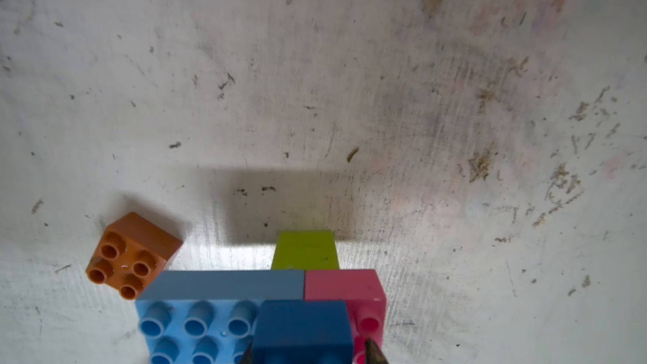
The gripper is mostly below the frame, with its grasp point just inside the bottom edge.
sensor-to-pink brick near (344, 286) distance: 3.9 inches
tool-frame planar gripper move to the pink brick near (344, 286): Right: 0.4 inches; up: 0.8 inches
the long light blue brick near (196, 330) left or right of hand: Left
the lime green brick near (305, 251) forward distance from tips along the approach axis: 1.8 inches
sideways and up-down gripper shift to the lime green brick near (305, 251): Left: 0.2 inches; up: 0.6 inches
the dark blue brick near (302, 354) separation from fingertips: 0.9 inches
